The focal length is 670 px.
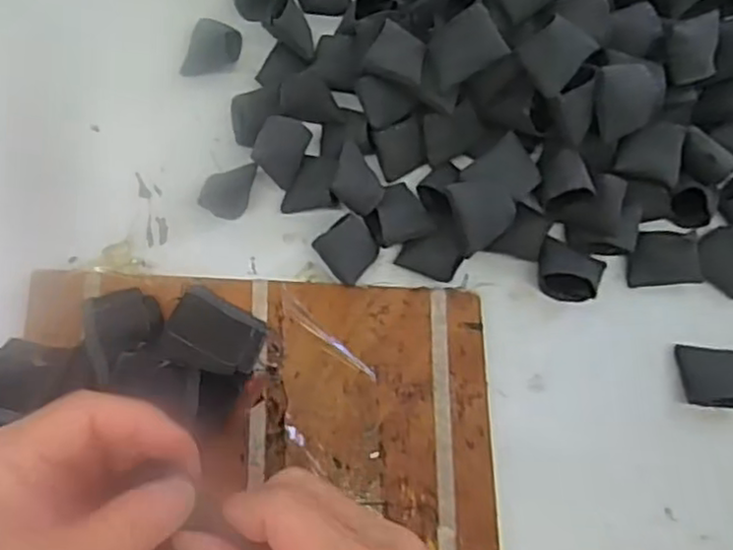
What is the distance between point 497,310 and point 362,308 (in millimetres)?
86

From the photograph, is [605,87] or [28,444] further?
[605,87]

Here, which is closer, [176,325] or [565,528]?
[176,325]

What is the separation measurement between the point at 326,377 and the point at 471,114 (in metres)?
0.192

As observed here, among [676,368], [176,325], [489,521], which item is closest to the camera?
[176,325]

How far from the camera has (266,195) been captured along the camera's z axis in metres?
0.432

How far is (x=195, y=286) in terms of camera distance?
392 millimetres

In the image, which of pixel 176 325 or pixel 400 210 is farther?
pixel 400 210

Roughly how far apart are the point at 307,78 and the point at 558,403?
0.826 ft

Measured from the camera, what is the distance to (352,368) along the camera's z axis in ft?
1.330

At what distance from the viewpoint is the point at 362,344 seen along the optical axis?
0.412 metres

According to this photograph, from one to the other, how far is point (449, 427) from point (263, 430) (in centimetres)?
10.8

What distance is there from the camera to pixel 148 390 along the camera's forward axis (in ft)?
1.167

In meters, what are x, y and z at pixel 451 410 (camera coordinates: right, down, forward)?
(0.045, 0.078, 0.417)

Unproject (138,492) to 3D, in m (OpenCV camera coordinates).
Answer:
(-0.075, 0.072, 0.213)

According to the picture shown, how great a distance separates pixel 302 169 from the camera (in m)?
0.425

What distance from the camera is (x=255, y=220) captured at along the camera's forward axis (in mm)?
427

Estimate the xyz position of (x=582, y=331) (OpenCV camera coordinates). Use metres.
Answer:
(0.126, 0.034, 0.460)

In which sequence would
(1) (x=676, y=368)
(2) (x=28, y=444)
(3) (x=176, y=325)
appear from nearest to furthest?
1. (2) (x=28, y=444)
2. (3) (x=176, y=325)
3. (1) (x=676, y=368)

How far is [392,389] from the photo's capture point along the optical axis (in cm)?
41.0

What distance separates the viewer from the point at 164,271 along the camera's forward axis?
39.4 centimetres

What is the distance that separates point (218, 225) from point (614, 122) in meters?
0.240

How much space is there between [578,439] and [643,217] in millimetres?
147
